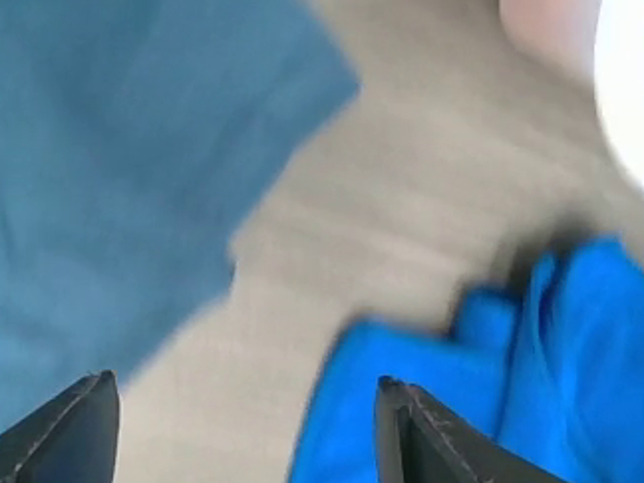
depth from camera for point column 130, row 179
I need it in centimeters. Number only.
23.7

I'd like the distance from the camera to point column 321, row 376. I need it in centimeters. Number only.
27.7

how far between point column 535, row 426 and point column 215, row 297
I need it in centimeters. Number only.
12.5

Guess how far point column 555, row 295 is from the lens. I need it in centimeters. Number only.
27.8

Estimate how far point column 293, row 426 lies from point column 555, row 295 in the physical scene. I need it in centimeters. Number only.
10.4

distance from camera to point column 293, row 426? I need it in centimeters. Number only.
27.9

